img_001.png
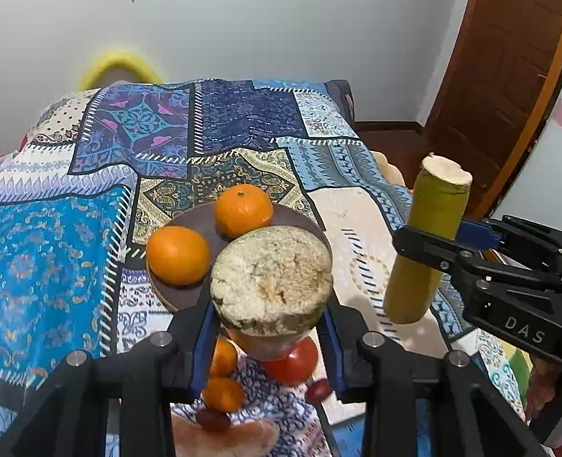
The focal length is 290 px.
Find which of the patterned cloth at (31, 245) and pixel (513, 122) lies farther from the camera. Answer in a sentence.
From the camera's viewpoint, the farther of the patterned cloth at (31, 245) and pixel (513, 122) is pixel (513, 122).
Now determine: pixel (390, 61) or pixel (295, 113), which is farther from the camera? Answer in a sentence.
Checking pixel (390, 61) against pixel (295, 113), the farther from the camera turns out to be pixel (390, 61).
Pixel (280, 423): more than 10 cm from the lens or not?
yes
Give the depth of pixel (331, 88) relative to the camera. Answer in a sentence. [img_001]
Pixel (331, 88) is at a depth of 133.9 cm.
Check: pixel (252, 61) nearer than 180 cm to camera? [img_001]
yes
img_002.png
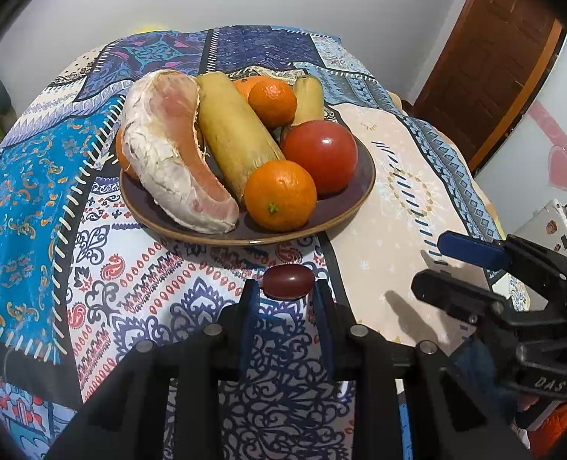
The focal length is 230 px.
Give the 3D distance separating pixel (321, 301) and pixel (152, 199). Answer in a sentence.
Between pixel (321, 301) and pixel (152, 199), the distance is 11.0 cm.
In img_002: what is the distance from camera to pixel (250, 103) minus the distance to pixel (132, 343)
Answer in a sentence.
From the camera, pixel (250, 103) is more distant than pixel (132, 343) by 5.0 cm.
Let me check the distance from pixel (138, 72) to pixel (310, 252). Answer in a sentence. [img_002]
distance from pixel (138, 72) to pixel (310, 252) is roughly 33.6 cm
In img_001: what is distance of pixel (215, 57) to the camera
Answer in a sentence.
The distance between the lens and pixel (215, 57) is 111.7 cm.
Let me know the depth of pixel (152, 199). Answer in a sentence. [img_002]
Pixel (152, 199) is at a depth of 12.2 cm.
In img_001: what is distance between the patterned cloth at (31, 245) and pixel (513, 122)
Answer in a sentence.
In the real scene, the patterned cloth at (31, 245) and pixel (513, 122) are separated by 215.1 cm, point to point.
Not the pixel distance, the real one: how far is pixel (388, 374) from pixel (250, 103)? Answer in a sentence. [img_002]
Pixel (250, 103) lies at a distance from pixel (388, 374) of about 16.5 cm.
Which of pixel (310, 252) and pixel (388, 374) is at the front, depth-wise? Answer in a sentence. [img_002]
When pixel (310, 252) and pixel (388, 374) are compared by distance to the camera, the closer is pixel (388, 374).
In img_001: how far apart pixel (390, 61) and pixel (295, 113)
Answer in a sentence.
distance from pixel (390, 61) to pixel (295, 113) is roughly 142.9 cm
